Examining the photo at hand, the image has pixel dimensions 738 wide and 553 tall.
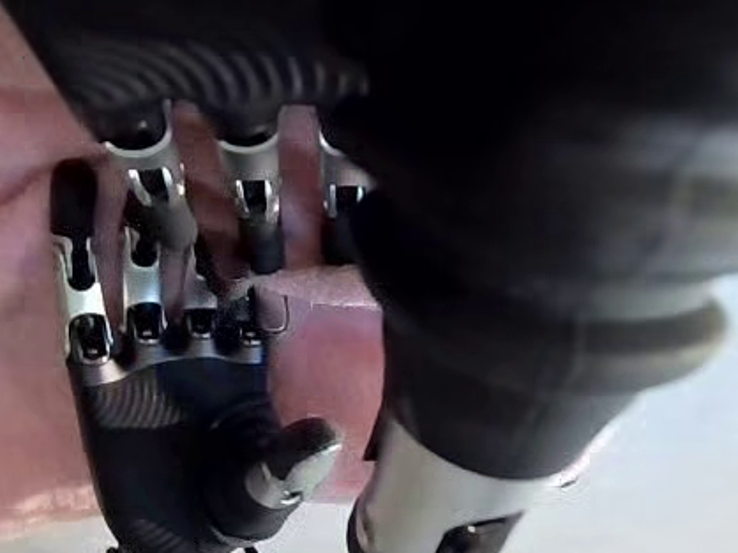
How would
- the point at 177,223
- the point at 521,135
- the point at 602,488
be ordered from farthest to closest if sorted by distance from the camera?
the point at 602,488 → the point at 177,223 → the point at 521,135

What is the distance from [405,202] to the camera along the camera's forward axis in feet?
0.195

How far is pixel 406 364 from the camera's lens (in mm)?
78

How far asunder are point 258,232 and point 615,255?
0.488 feet

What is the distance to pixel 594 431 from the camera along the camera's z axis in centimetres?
8.4

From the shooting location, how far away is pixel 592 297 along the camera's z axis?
59 mm

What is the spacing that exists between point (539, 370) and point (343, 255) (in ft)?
0.429

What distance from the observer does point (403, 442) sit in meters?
0.087

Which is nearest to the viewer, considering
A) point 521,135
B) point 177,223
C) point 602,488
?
point 521,135

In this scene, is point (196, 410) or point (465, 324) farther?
point (196, 410)

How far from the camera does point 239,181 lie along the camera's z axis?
18.4cm

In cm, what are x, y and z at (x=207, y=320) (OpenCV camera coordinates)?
(-6.3, 1.7, 20.3)

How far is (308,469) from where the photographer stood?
0.549ft

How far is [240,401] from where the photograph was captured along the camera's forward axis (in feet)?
0.690

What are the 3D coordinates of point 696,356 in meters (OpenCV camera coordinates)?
(0.040, 0.010, 0.070)

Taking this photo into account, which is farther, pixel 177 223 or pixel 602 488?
pixel 602 488

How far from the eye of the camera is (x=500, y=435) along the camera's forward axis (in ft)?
0.252

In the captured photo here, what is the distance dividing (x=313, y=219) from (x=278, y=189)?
18mm

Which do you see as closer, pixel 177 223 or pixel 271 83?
pixel 271 83

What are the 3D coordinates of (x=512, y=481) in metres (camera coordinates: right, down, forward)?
(0.023, 0.032, 0.084)

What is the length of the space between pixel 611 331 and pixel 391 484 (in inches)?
2.05

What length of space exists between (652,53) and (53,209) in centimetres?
17.4

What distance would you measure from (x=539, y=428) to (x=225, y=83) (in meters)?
0.061
